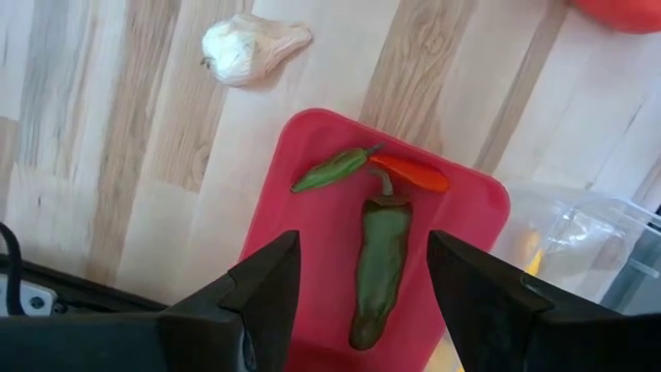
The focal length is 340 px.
For avoiding the green pepper, which lateral direction is correct for the gripper?

left

State whether the red basket at (321, 145) appears to the right or left of the fingertips in the image.

left

Is the red chili at (410, 173) to the left of the parallel jaws?

no

